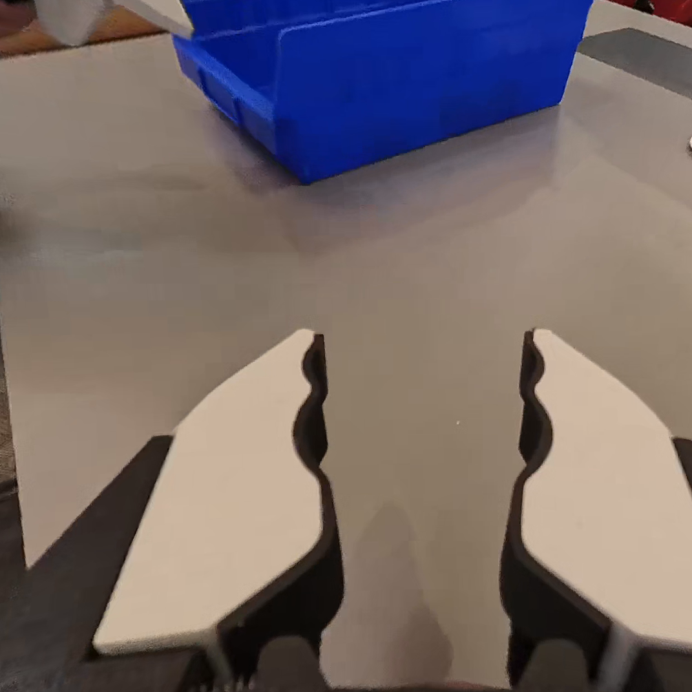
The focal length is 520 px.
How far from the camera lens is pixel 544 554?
0.216ft

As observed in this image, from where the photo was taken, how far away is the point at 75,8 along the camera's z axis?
0.881 feet

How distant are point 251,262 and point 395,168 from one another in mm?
147

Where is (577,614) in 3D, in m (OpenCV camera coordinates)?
(0.030, 0.034, 0.060)

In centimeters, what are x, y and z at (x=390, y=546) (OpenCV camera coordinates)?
(1.9, 7.8, 19.7)

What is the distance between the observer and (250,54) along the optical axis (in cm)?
51.3

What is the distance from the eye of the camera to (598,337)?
261 mm

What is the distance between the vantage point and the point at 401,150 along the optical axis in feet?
1.38

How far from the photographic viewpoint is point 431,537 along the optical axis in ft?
0.65

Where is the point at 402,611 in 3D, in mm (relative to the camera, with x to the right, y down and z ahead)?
(22, 95, 179)

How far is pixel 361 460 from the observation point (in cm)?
22.7

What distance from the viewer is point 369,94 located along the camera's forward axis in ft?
1.23

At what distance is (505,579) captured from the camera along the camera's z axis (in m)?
0.07
